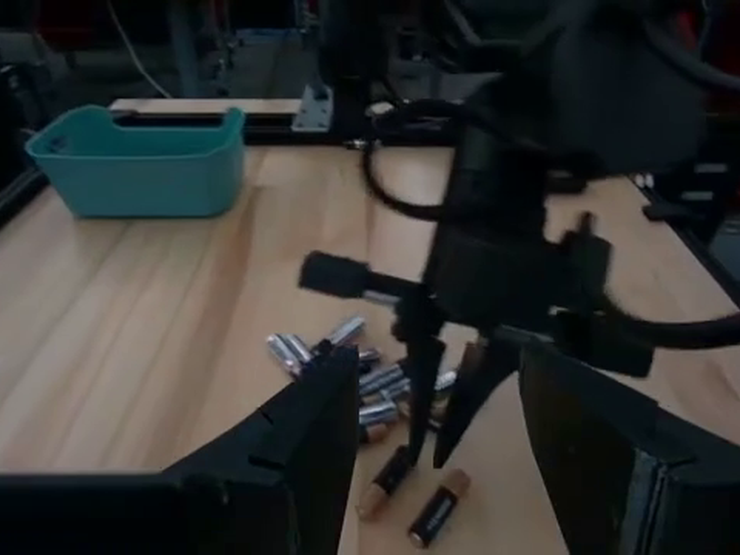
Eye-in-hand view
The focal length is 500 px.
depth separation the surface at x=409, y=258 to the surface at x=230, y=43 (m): 3.05
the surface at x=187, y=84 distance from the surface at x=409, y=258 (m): 2.65
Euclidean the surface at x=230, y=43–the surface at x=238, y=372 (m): 3.71
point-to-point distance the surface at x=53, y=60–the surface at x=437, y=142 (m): 3.58
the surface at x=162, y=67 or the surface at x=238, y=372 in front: surface at x=238, y=372
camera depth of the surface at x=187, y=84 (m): 2.71
